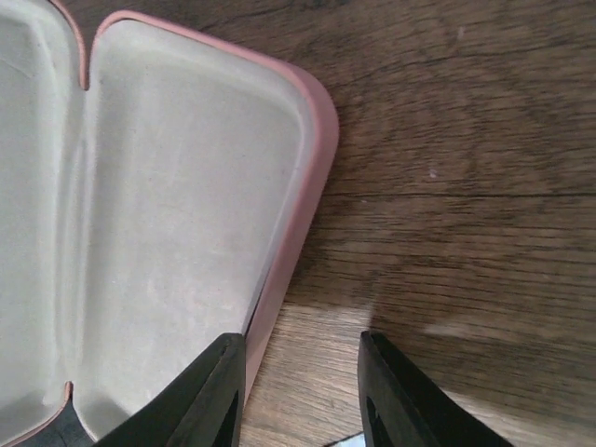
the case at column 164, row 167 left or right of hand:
left
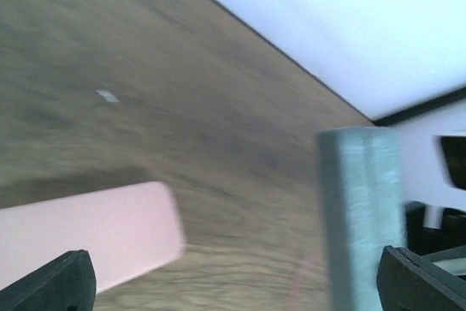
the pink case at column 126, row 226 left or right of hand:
left
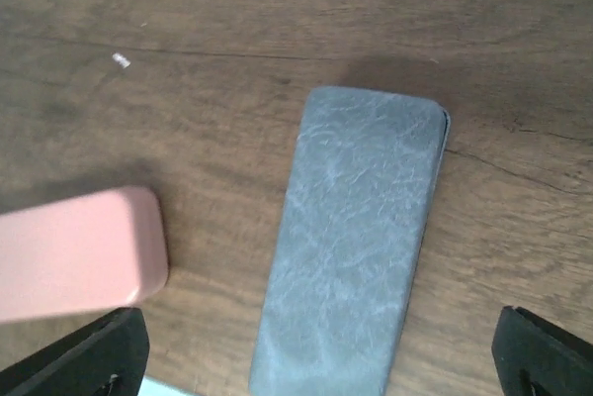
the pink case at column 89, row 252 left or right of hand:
left
